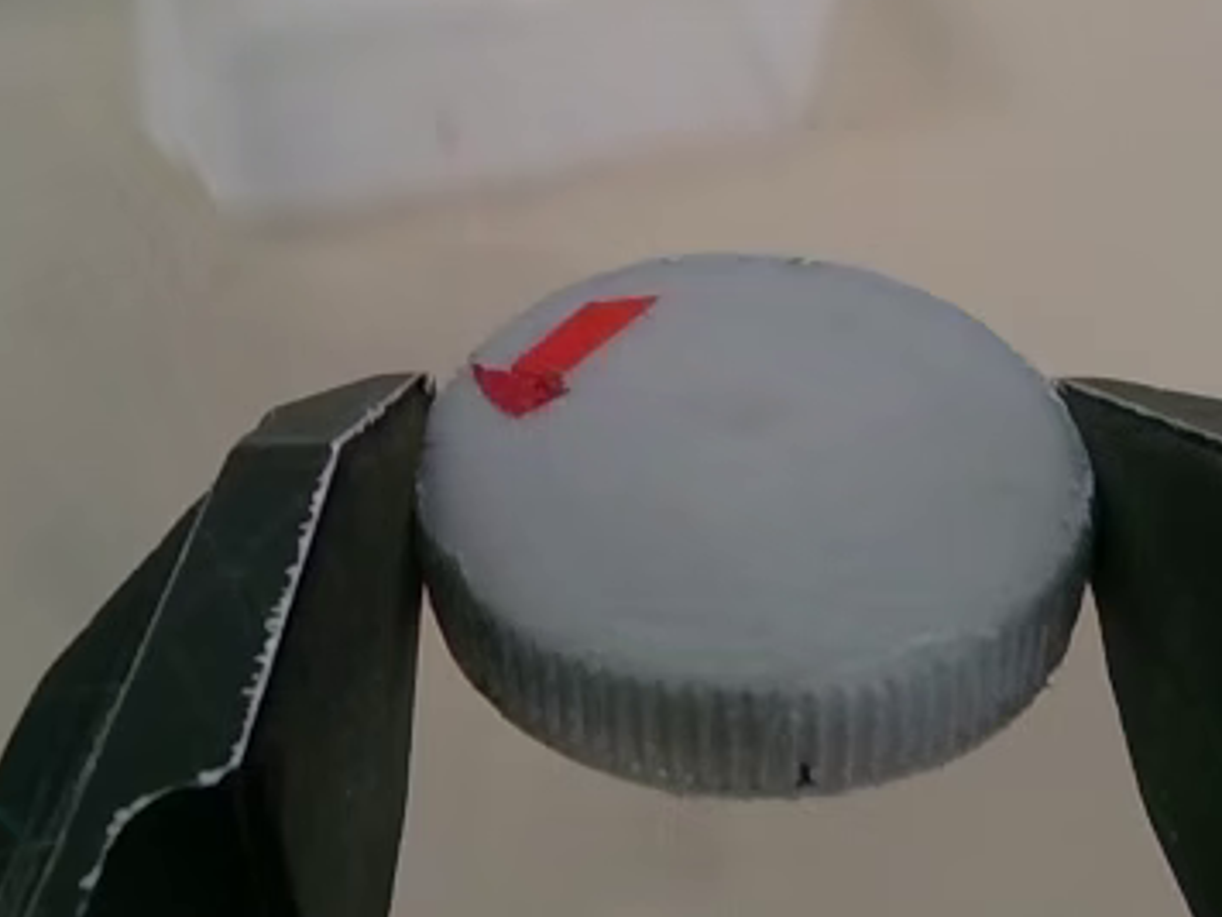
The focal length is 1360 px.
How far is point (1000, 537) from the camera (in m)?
0.09
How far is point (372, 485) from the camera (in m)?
0.09
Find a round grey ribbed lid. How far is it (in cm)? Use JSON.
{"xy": [760, 503], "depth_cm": 8.7}
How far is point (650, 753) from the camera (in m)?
0.08
